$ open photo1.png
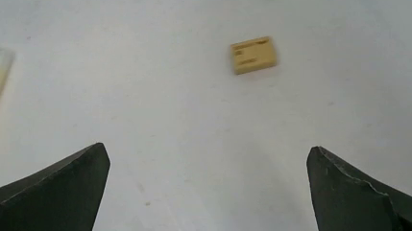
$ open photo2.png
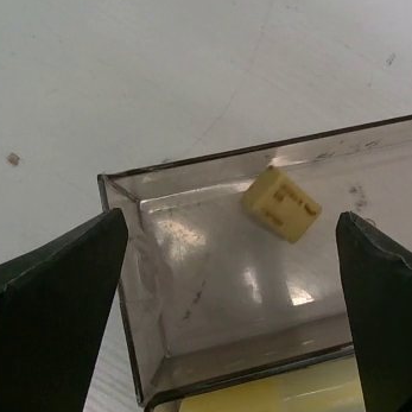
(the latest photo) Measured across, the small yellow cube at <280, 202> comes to 3 cm.
